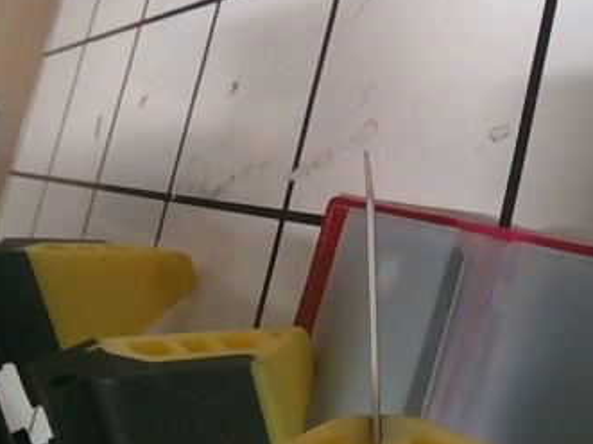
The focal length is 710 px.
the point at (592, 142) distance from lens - 159 mm.
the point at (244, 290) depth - 267 mm.
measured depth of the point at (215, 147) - 312 mm.
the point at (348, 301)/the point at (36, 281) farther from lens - The point at (36, 281).
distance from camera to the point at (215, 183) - 305 mm.
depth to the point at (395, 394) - 190 mm.
